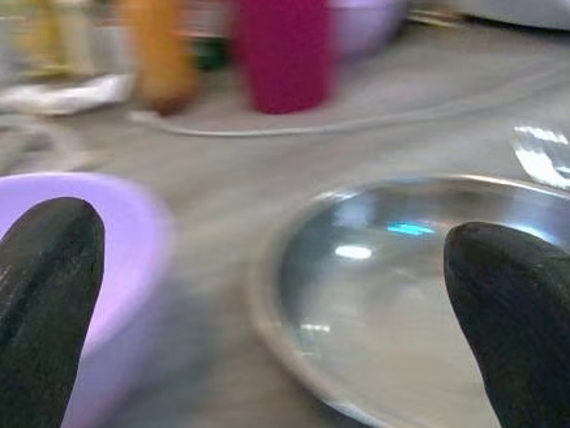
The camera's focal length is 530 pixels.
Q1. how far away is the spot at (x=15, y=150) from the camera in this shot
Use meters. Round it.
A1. 0.38 m

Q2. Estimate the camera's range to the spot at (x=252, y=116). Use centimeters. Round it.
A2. 45 cm

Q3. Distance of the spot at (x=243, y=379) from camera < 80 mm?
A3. no

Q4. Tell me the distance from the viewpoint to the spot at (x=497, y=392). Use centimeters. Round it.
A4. 9 cm

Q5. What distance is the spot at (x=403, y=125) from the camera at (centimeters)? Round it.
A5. 41 cm

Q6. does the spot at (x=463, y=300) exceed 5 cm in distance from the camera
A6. yes

